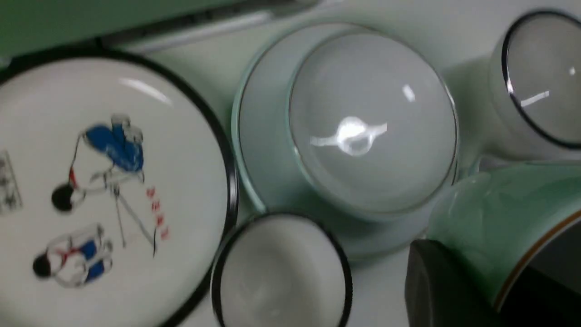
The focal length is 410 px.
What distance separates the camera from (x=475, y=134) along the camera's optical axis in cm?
35.5

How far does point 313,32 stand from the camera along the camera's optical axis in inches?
12.70

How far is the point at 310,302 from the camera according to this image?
0.236m

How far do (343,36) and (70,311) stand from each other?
25.2 cm

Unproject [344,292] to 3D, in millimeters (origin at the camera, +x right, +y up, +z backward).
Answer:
(29, -68, -225)

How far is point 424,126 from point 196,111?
0.165 meters

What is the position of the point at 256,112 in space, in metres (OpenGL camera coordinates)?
(-0.025, 0.040, -0.293)

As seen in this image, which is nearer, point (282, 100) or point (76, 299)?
point (76, 299)

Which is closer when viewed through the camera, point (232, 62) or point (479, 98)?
point (232, 62)

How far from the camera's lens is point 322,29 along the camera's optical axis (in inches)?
12.79

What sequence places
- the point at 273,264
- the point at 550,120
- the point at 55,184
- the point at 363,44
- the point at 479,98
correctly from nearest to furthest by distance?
the point at 273,264
the point at 55,184
the point at 363,44
the point at 550,120
the point at 479,98

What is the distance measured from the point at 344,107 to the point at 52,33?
21.3cm

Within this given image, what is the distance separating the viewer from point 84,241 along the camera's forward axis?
26.2cm

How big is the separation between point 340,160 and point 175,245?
0.125 m

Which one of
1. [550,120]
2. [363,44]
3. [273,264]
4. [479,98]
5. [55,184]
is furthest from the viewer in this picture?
[479,98]

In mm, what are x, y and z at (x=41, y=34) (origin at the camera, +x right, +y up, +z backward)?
(-174, 93, -287)

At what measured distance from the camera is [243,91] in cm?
29.7

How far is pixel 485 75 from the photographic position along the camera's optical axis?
37.1 cm

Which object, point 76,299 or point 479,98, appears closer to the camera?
point 76,299

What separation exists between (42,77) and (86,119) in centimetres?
3.6

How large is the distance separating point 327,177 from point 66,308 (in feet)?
0.593

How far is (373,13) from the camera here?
14.10 inches

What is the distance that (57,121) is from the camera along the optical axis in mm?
272
